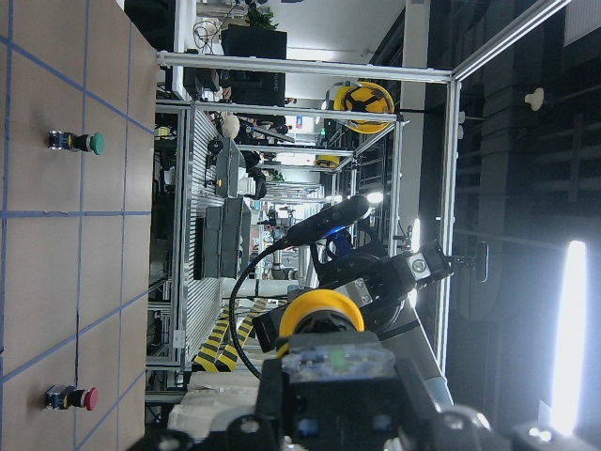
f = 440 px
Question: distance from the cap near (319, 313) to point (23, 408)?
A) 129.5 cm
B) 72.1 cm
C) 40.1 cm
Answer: B)

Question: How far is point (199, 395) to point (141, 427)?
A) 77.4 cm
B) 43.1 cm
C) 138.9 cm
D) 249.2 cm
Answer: A)

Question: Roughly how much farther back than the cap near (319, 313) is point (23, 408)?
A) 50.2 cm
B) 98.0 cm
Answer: A)

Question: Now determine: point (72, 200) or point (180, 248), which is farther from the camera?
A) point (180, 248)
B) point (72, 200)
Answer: A)

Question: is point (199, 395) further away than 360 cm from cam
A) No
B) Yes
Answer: A)

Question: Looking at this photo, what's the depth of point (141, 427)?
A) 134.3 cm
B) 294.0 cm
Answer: A)

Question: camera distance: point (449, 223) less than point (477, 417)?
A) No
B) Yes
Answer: A)

